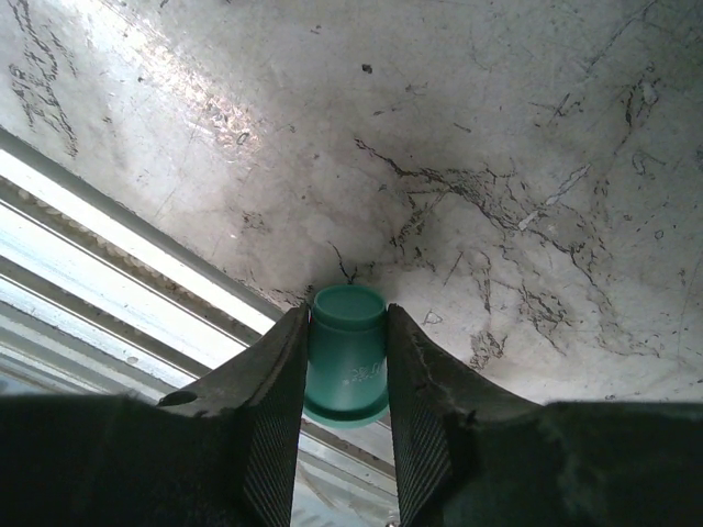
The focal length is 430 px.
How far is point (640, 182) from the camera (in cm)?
13.5
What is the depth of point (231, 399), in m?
0.072
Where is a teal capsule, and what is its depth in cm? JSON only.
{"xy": [347, 357], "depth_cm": 13.3}
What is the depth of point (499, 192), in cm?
13.6
